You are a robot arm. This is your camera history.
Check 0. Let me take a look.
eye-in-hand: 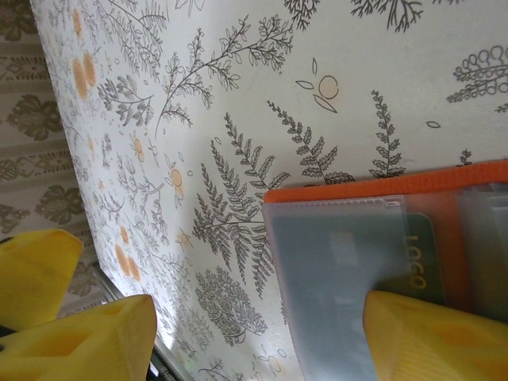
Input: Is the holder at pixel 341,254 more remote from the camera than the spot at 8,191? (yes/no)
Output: no
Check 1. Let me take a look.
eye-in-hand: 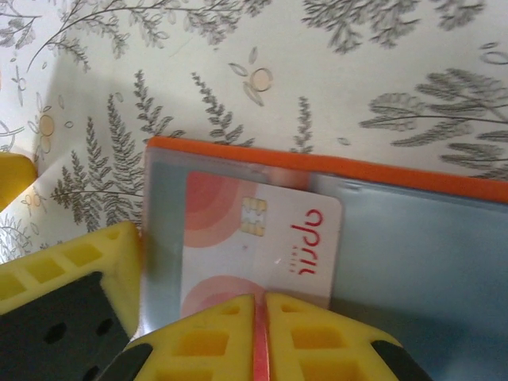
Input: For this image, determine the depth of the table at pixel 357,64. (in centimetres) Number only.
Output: 8.6
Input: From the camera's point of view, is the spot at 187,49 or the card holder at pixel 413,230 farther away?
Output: spot at 187,49
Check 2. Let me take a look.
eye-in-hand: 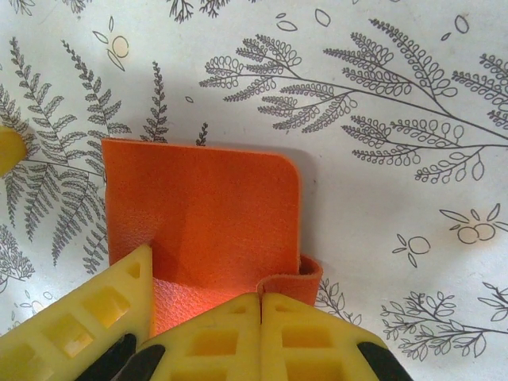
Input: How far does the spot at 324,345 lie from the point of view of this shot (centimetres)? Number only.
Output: 7.0
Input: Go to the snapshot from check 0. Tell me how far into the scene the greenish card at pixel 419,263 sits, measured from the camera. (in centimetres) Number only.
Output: 8.2
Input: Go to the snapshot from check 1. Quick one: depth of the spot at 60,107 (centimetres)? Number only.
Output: 15.3
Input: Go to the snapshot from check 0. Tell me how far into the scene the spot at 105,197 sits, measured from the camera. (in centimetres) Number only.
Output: 35.2
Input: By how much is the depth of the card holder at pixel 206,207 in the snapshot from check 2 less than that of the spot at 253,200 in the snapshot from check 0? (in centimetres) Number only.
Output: 3.9
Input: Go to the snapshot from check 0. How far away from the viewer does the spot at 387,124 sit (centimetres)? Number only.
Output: 8.7
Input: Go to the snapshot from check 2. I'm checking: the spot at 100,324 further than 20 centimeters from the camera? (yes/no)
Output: no
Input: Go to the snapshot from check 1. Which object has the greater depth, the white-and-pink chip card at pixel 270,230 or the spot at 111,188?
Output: spot at 111,188
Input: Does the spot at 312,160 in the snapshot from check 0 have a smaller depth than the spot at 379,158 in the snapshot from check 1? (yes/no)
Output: no
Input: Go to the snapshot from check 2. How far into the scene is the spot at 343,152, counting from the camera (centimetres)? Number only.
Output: 9.3
